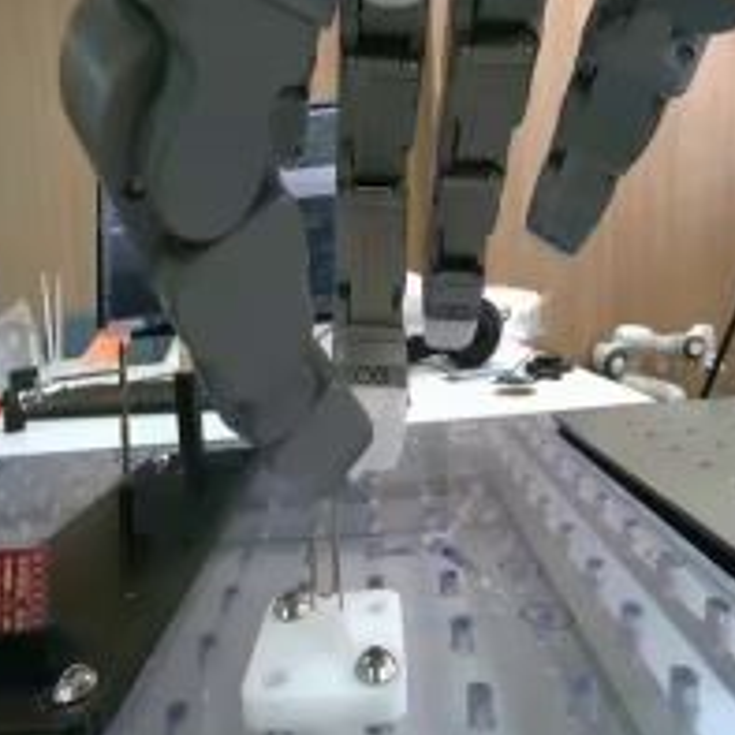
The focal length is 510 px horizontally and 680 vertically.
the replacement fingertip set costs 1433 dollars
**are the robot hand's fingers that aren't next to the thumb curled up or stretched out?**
stretched out

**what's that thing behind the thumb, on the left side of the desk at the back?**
a computer monitor

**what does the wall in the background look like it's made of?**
it looks like wood or wood-grain paneling.

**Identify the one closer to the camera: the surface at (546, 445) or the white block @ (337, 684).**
The white block @ (337, 684).

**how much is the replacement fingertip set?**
1433 dollars

